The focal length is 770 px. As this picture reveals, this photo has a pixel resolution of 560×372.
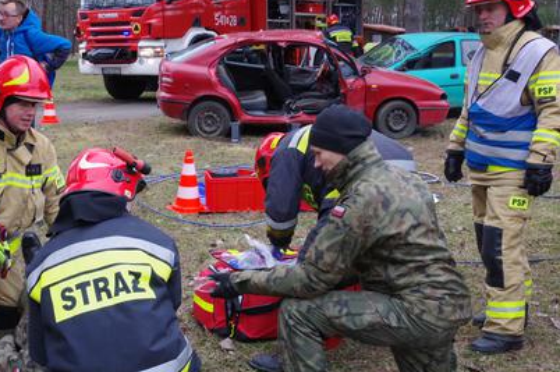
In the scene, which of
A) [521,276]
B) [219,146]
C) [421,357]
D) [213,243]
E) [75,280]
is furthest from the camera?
[219,146]

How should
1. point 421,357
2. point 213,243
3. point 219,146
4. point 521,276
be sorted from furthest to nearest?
point 219,146
point 213,243
point 521,276
point 421,357

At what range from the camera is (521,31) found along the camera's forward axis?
4528 mm

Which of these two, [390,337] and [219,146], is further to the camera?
[219,146]

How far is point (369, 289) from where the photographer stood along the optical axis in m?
3.49

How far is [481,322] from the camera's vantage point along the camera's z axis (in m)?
4.90

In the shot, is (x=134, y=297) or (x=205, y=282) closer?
(x=134, y=297)

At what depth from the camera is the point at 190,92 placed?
36.5 ft

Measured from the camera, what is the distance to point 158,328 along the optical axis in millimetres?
2905

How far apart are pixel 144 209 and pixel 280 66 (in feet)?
15.9

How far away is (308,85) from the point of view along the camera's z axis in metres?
11.8

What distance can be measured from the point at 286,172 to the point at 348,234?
112 cm

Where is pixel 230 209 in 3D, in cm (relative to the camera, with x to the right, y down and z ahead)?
(-48, 23, 740)

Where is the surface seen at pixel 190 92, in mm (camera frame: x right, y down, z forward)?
(-1304, -1350, 11120)

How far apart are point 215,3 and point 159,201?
31.0ft

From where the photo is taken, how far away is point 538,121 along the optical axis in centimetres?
440

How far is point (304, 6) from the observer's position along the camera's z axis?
18908 millimetres

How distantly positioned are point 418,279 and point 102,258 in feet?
4.39

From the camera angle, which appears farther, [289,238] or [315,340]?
[289,238]

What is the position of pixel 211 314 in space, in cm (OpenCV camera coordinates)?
(-42, 78, 461)

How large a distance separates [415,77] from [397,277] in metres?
9.42

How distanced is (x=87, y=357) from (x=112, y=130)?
9.79 meters

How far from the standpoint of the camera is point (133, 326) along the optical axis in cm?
283
